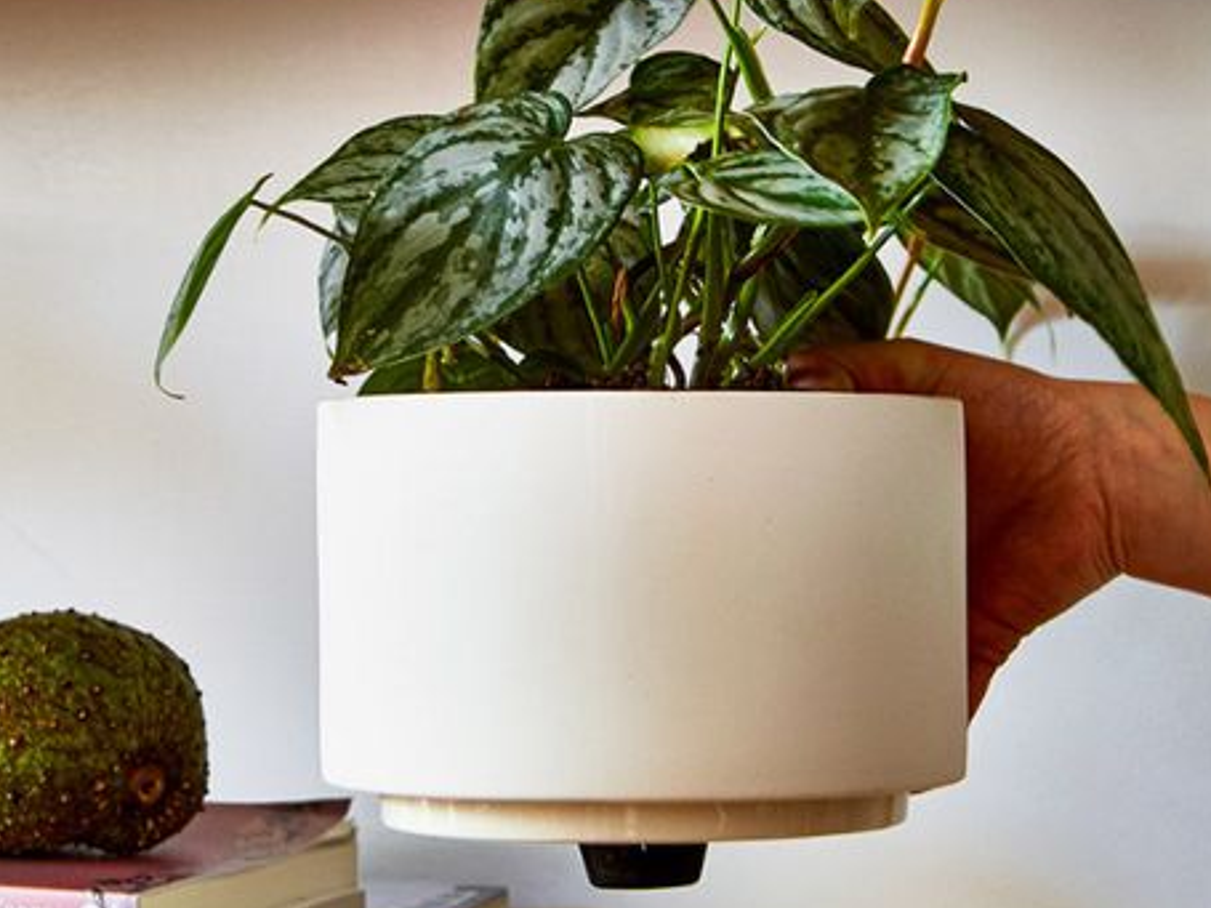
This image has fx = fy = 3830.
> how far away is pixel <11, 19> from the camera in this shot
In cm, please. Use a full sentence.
From where the picture was taken, pixel <11, 19> is about 145.0cm away.
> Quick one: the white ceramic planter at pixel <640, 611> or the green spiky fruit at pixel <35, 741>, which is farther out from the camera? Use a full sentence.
Depth comparison of the green spiky fruit at pixel <35, 741> and the white ceramic planter at pixel <640, 611>: the farther is the green spiky fruit.
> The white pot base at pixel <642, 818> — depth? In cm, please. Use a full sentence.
From where the picture was taken, the white pot base at pixel <642, 818> is about 101.4cm away.
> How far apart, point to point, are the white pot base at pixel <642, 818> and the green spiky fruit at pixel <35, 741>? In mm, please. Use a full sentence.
Measured point to point, the white pot base at pixel <642, 818> and the green spiky fruit at pixel <35, 741> are 277mm apart.
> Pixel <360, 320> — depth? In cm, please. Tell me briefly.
The distance from the camera to pixel <360, 320> is 96.3cm.
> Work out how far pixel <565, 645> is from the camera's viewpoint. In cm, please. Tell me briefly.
Pixel <565, 645> lies at roughly 99.6cm from the camera.
